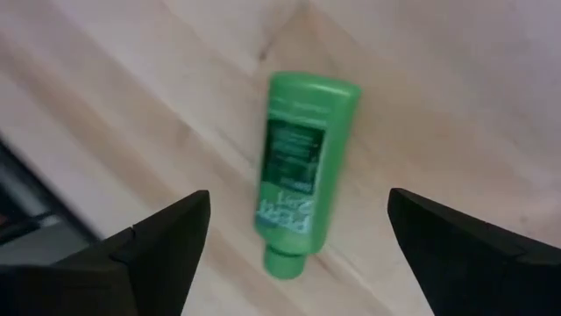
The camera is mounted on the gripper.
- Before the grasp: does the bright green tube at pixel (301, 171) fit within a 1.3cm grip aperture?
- no
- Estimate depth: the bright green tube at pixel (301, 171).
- 11.7cm, roughly.
